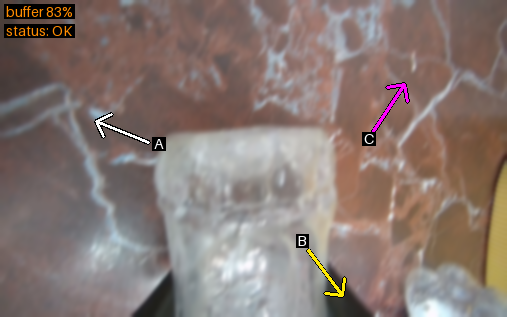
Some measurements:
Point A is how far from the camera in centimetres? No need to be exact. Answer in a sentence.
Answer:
The distance from the camera to point A is 8 cm.
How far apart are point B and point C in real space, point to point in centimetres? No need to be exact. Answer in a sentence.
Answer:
Going straight from point B to point C covers 14 cm.
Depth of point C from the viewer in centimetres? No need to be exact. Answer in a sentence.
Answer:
The camera sees point C at a depth of 13 cm.
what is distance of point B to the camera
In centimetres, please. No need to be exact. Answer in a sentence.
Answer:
The distance between the lens and point B is 6 cm.
